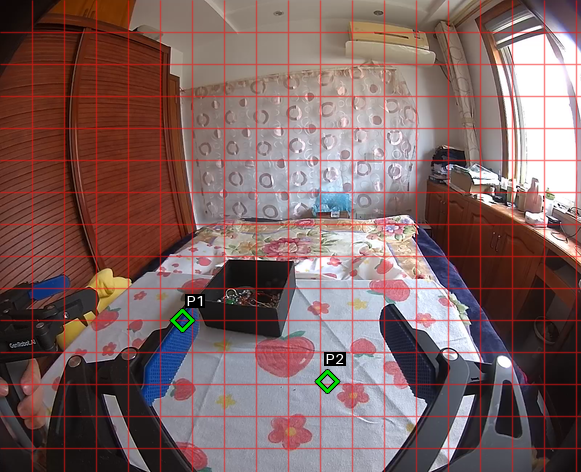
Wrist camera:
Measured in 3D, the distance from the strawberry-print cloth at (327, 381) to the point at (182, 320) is 206 millimetres.
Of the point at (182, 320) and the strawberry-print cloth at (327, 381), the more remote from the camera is the strawberry-print cloth at (327, 381).
